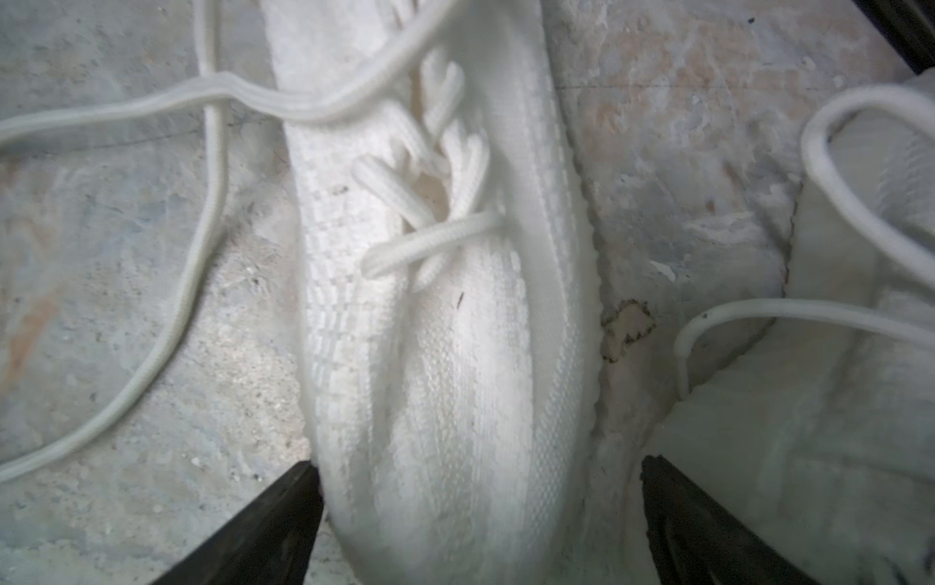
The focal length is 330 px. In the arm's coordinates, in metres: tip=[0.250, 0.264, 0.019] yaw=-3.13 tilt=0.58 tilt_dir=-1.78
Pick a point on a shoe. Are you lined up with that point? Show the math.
Shoe: pixel (449, 318)
Spot straight below the gripper: (477, 476)
Gap right in the image ~ -0.010 m
Gap up in the image ~ 0.042 m
Image right, in the arm's axes = (cos(yaw), sin(yaw)) = (cos(-3.13), sin(-3.13)) = (-1.000, -0.012)
Image up, in the arm's axes = (-sin(yaw), cos(yaw)) = (0.012, -1.000)
Move = gap right * image right + gap up * image up = -0.010 * (-1.000, -0.012) + 0.042 * (0.012, -1.000) = (0.011, -0.042) m
Goal = tip + move = (0.250, 0.264) + (0.011, -0.042) = (0.261, 0.222) m
Length of the move = sqrt(0.011**2 + (-0.042)**2) = 0.043 m
Lined up (within 0.02 m)? 0.043 >= 0.02, so no
